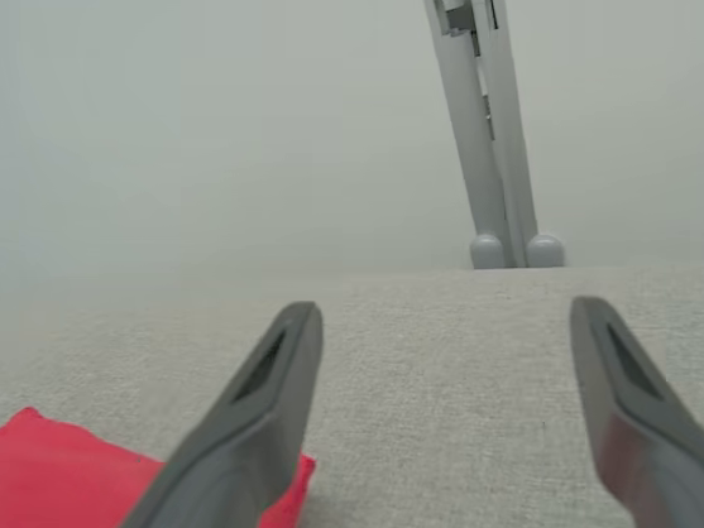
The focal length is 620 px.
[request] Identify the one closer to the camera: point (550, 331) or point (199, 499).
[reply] Point (199, 499)
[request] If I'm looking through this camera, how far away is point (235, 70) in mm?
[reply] 756 mm
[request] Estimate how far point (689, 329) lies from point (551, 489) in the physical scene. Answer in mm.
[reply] 122 mm
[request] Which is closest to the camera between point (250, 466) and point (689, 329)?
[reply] Point (250, 466)
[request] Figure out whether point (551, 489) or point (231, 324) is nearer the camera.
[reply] Point (551, 489)
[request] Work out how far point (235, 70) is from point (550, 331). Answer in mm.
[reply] 561 mm
